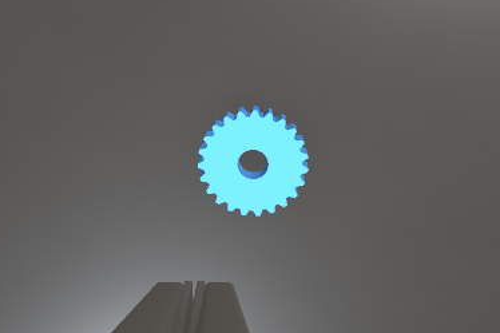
my fingertips and the gear at (245, 182): how far apart? Answer: Around 4.7 inches.
How far to the side of the end effector does the spot at (54, 43) lie? Answer: Left: 2.7 inches.
find the forward offset of the spot at (54, 43) from the fingertips along the approach axis Answer: Around 5.1 inches.
